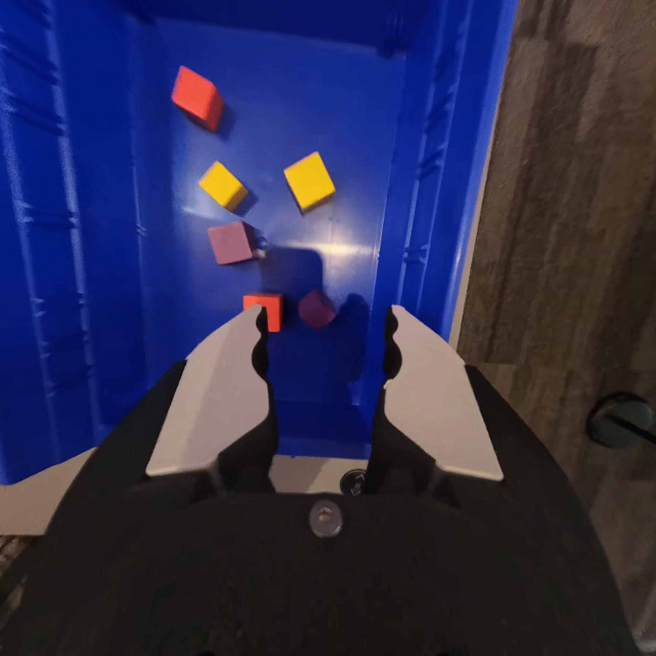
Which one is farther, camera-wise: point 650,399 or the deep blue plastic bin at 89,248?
point 650,399
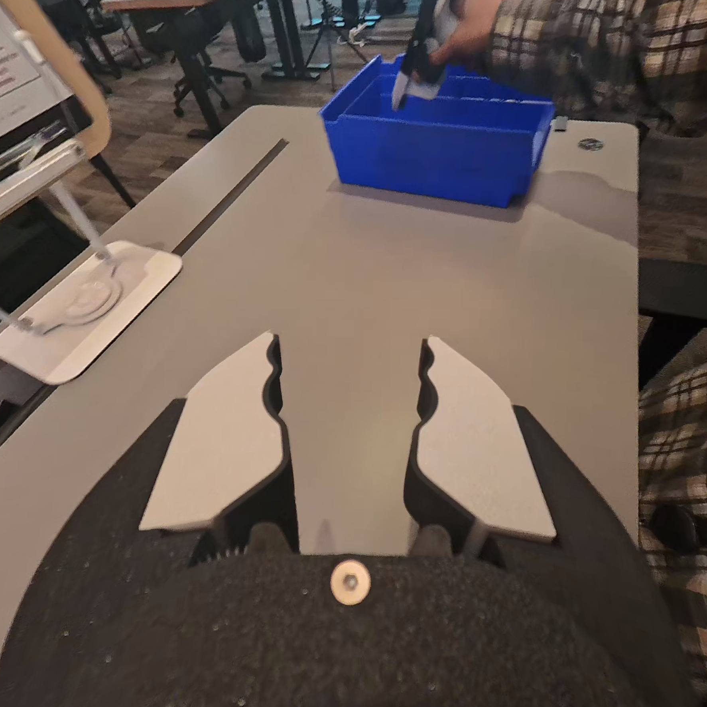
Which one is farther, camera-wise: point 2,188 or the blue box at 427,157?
the blue box at 427,157
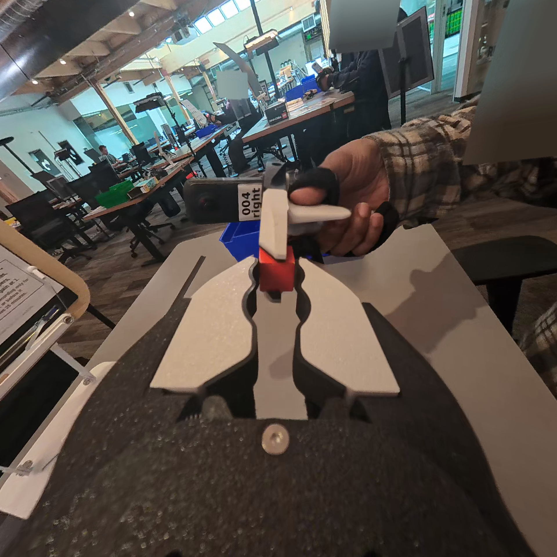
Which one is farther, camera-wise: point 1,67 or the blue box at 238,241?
point 1,67
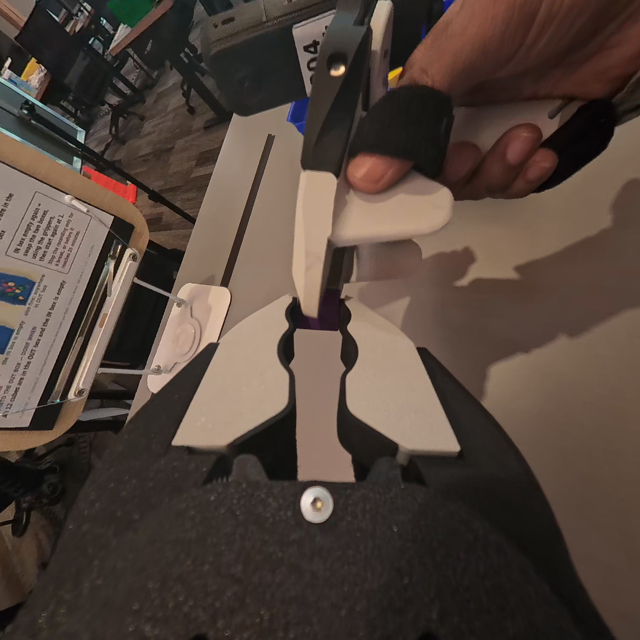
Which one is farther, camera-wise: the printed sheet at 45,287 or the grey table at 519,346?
the printed sheet
